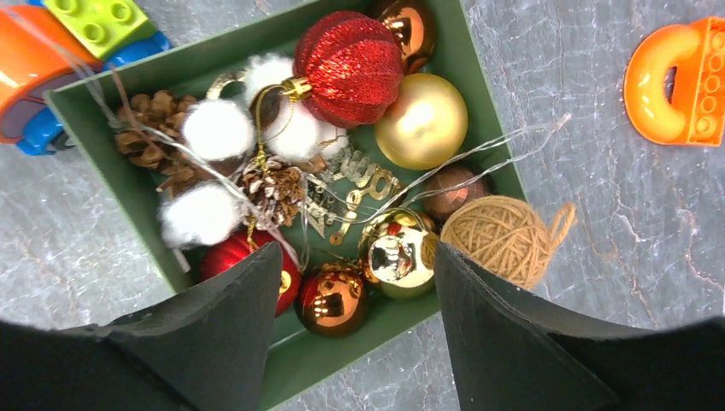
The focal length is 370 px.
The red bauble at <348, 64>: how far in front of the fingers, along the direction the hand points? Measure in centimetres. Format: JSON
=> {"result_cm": 7.5}
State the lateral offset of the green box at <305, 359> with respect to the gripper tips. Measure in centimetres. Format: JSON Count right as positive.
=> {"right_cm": -3.3}
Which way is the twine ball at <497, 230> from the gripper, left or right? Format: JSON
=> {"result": "right"}
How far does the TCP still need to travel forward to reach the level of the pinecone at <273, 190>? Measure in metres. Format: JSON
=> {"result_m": 0.050}
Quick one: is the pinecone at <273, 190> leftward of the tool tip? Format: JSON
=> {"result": true}
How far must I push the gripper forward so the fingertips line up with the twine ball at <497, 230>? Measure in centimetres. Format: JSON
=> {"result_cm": 2.4}
